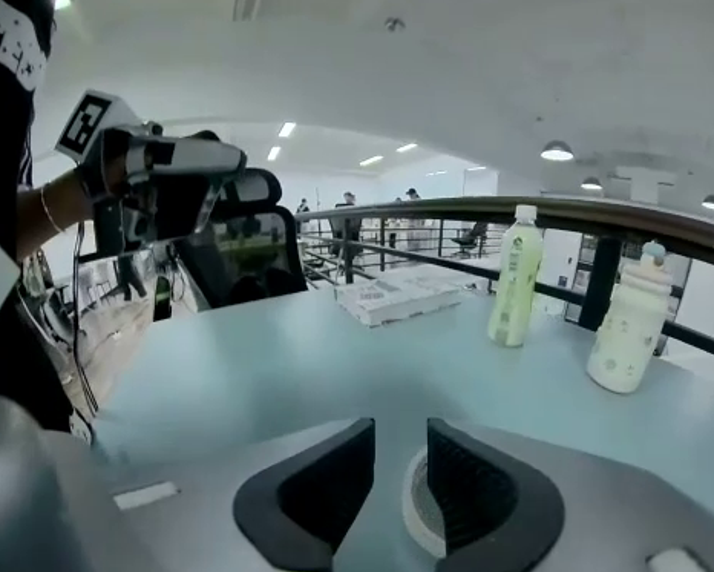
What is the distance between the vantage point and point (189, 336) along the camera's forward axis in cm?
42.7

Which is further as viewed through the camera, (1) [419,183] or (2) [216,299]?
(1) [419,183]

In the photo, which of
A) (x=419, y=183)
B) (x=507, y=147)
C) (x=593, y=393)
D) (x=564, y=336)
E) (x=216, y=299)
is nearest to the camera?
(x=593, y=393)

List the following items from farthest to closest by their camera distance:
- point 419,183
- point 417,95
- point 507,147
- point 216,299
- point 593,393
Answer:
1. point 419,183
2. point 507,147
3. point 417,95
4. point 216,299
5. point 593,393

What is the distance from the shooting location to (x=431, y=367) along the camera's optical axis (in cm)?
29.8

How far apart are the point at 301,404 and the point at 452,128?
473.4cm

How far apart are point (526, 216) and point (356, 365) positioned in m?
0.326

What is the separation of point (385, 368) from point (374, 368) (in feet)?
0.049

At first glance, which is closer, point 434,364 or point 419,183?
point 434,364

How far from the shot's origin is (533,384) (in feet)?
0.763

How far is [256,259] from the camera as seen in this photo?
0.839 metres

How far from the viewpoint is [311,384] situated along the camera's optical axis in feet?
0.937

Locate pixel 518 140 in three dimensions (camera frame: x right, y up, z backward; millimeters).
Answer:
(3326, 3250, -3820)

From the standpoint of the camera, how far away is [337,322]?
1.491 ft

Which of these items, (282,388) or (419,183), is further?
(419,183)

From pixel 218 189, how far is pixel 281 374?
24.0 cm

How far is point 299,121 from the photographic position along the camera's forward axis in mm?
2899

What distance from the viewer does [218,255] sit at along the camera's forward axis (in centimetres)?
71.4

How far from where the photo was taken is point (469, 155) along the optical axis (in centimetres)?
401.7

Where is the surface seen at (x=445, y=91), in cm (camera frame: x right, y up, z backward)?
(127.1, 316.7, -295.8)

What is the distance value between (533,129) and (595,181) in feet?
7.024

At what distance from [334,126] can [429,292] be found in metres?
3.523

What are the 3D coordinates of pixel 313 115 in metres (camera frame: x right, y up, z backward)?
(-0.676, 2.365, -2.899)
